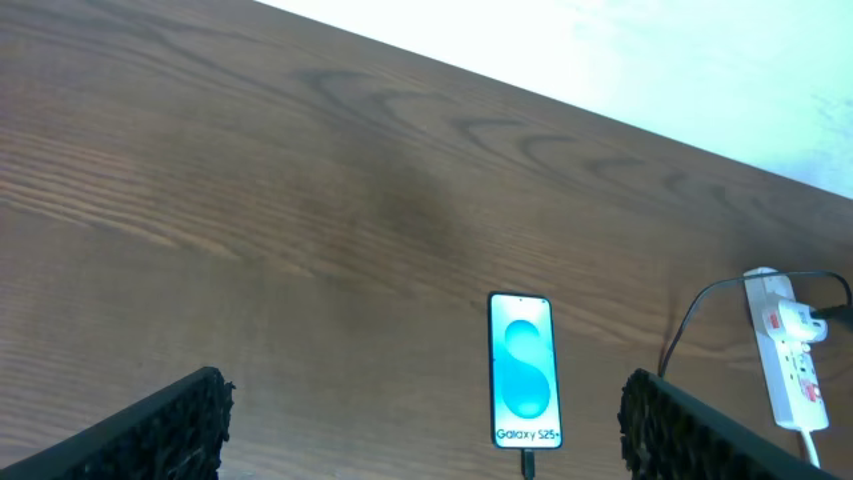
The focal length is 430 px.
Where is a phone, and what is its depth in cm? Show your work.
Pixel: (525, 388)
Edges: (521, 294), (527, 448)
Apparent size = √((527 - 521)² + (448 - 294)²) = 154 px
Actual size ≈ 16.0 cm
Depth = focal length × actual size / apparent size = 430 × 16.0 / 154 = 44.7 cm
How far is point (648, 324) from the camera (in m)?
0.538
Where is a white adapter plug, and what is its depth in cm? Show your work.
Pixel: (787, 326)
Edges: (778, 276), (813, 429)
Apparent size = √((813 - 778)² + (429 - 276)²) = 157 px
Actual size ≈ 19.5 cm
Depth = focal length × actual size / apparent size = 430 × 19.5 / 157 = 53.4 cm
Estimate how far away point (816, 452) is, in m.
0.531
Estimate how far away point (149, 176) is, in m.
0.439
